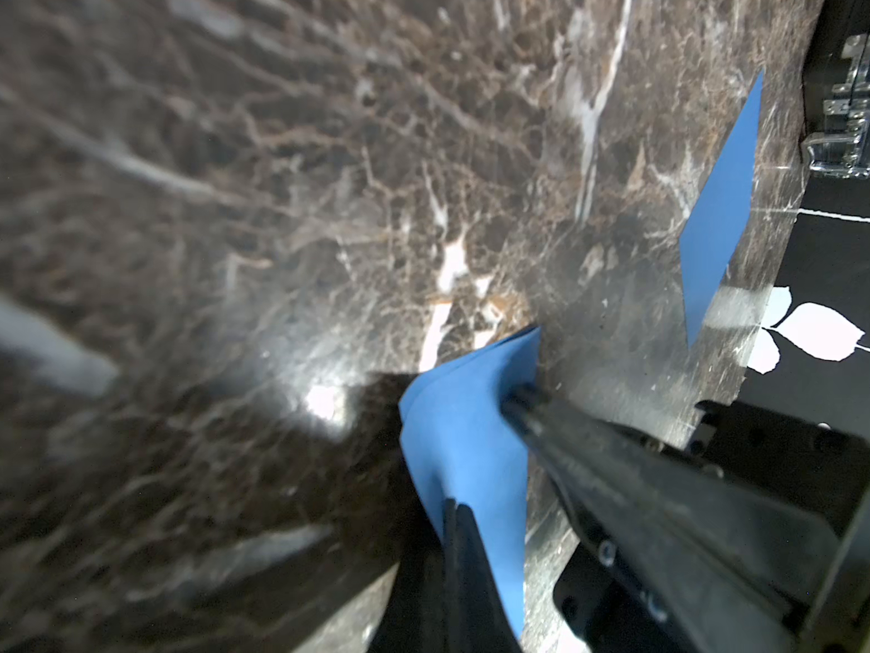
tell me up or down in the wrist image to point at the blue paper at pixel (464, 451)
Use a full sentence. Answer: In the wrist camera frame, the gripper points at the blue paper at pixel (464, 451) by going up.
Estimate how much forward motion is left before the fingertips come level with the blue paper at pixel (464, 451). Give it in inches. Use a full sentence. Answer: Measured along the approach axis, the fingertips are short of the blue paper at pixel (464, 451) by 0.4 inches.
